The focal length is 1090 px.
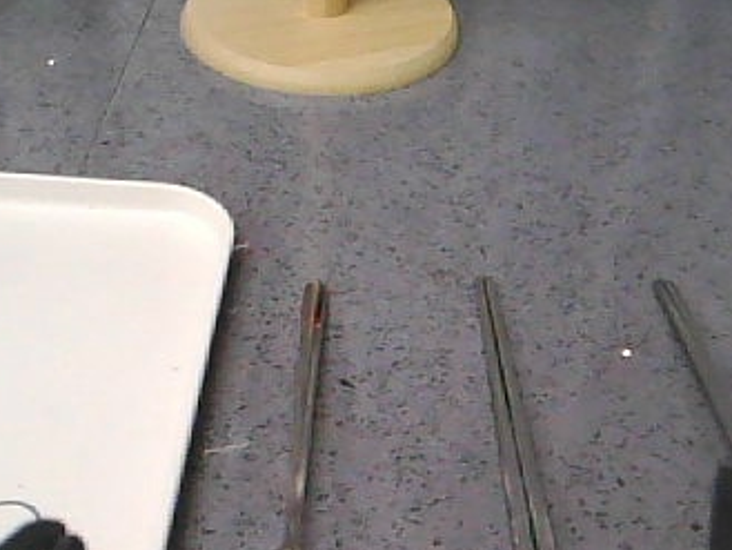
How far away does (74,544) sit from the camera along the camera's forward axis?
111 millimetres

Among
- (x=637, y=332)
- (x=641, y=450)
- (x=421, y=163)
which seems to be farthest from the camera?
(x=421, y=163)

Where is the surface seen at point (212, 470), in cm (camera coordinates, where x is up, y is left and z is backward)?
(-6.3, 4.9, -35.3)

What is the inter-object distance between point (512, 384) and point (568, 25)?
296 millimetres

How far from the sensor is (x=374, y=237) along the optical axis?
1.495 feet

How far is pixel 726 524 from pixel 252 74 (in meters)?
0.460

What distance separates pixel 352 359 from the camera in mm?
396

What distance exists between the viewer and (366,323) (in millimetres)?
412

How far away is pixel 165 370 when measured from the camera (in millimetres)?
385

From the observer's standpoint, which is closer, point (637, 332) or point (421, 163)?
point (637, 332)

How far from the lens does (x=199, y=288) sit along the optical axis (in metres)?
0.419

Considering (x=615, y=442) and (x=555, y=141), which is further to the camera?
(x=555, y=141)

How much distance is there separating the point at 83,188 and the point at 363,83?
0.524 ft

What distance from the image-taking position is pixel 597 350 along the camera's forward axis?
1.332 ft

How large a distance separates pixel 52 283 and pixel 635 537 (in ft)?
0.759

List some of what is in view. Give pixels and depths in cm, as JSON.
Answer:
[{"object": "thin metal handle", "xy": [699, 364], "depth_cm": 40.0}, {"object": "chopsticks", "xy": [530, 499], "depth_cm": 34.8}, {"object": "fork", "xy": [294, 517], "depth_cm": 33.8}]

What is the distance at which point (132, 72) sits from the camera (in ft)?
1.812

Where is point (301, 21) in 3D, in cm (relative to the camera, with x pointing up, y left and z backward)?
(13.3, 3.4, -57.9)
